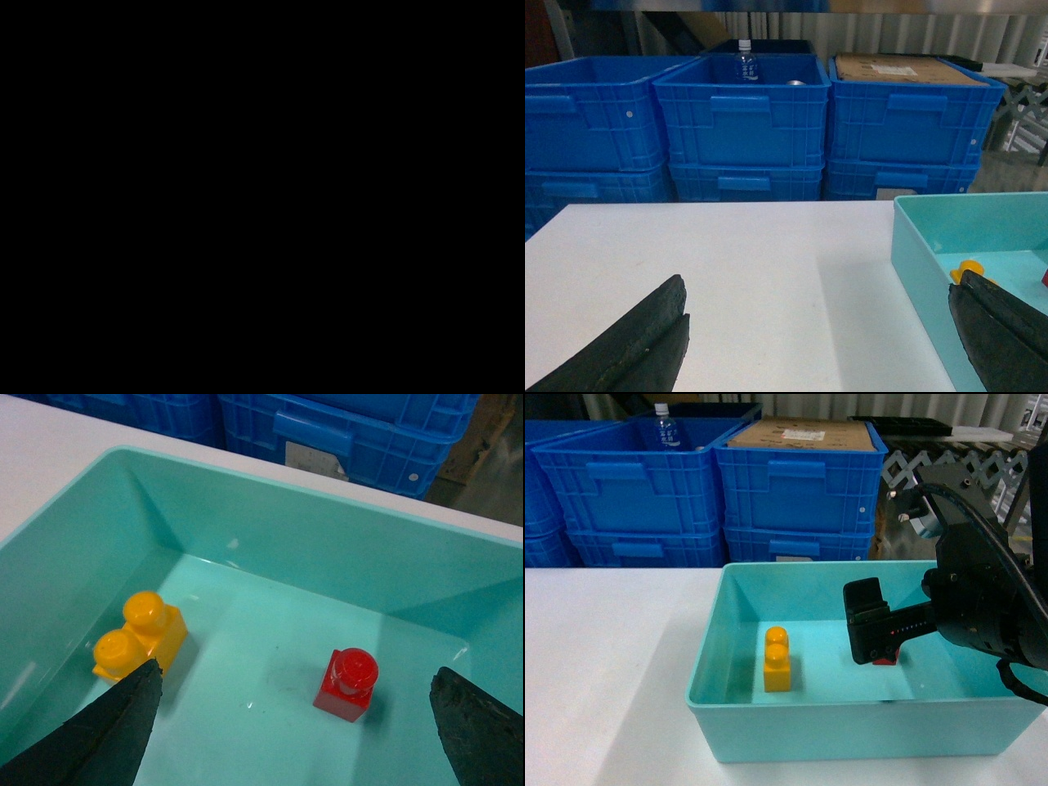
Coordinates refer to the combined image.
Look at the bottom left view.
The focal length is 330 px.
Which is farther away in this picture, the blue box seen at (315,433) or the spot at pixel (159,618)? The more distant is the blue box seen at (315,433).
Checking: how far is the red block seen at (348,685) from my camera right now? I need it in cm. I'd estimate 19.2 cm.
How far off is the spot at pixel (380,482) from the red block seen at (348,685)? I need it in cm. approx 32.3 cm
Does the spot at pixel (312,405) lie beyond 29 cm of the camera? Yes.
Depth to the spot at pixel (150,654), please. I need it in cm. That's 21.7 cm.
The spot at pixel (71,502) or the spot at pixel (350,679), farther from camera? I think the spot at pixel (71,502).
